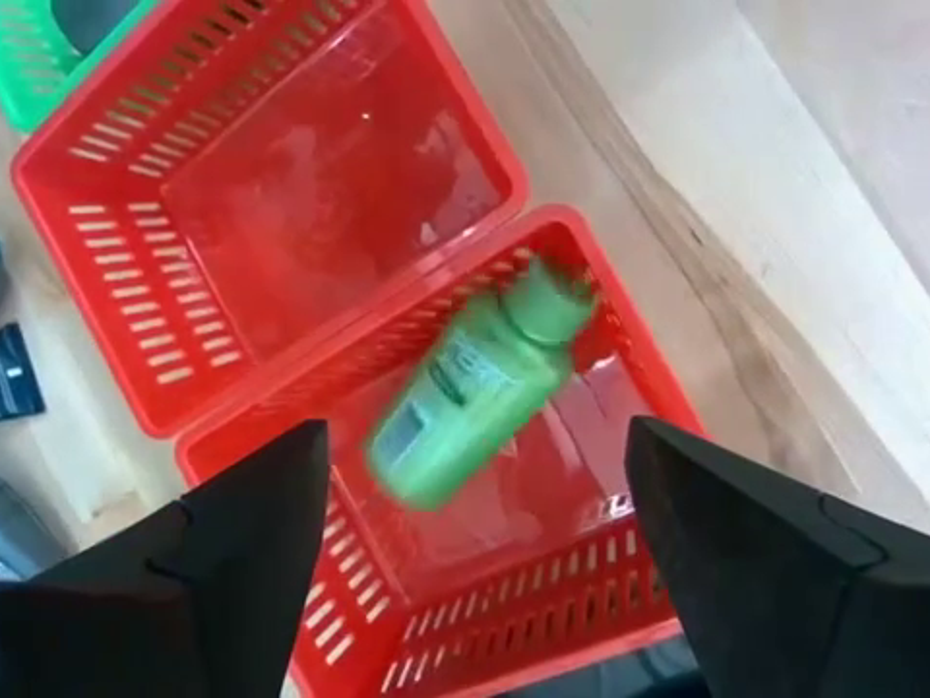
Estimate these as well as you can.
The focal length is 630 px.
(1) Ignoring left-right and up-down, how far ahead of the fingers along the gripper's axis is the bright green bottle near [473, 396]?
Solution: 77 mm.
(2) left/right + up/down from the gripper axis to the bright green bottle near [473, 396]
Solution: Right: 2 mm and down: 25 mm.
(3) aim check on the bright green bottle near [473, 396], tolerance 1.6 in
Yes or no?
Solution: Yes.
